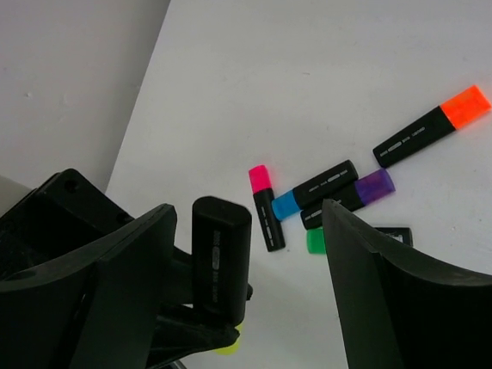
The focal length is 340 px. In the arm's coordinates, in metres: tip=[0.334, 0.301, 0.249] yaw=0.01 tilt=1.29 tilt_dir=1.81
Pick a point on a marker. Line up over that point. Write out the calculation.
Marker: at (470, 104)
Where the gripper would land: (248, 208)
Error right in the picture ≈ 0.074 m
Error up in the picture ≈ 0.110 m
Picture right, in the arm's axes = (cos(yaw), sin(yaw)) = (cos(0.01), sin(0.01)) = (1.000, 0.010)
Picture up, in the arm's axes = (-sin(yaw), cos(yaw)) = (-0.010, 1.000)
Move = error right × picture right + error up × picture up = 0.074 × (1.000, 0.010) + 0.110 × (-0.010, 1.000) = (0.073, 0.111) m
New position = tip + move = (0.334, 0.301) + (0.073, 0.111) = (0.407, 0.412) m
Length of the move = √(0.073² + 0.111²) = 0.133 m
Lined up already (within 0.02 m)? 0.133 ≥ 0.02, so no
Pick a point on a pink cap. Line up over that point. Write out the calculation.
Pink cap: at (260, 179)
Where the gripper would land: (248, 208)
Error right in the picture ≈ -0.160 m, after correcting for the viewing angle (in raw pixels, the point is right of the landing spot)
Error up in the picture ≈ 0.093 m
Picture right, in the arm's axes = (cos(yaw), sin(yaw)) = (cos(0.01), sin(0.01)) = (1.000, 0.010)
Picture up, in the arm's axes = (-sin(yaw), cos(yaw)) = (-0.010, 1.000)
Move = error right × picture right + error up × picture up = -0.160 × (1.000, 0.010) + 0.093 × (-0.010, 1.000) = (-0.161, 0.091) m
New position = tip + move = (0.334, 0.301) + (-0.161, 0.091) = (0.173, 0.392) m
Length of the move = √((-0.161)² + 0.091²) = 0.185 m
Lined up already (within 0.02 m)? 0.185 ≥ 0.02, so no
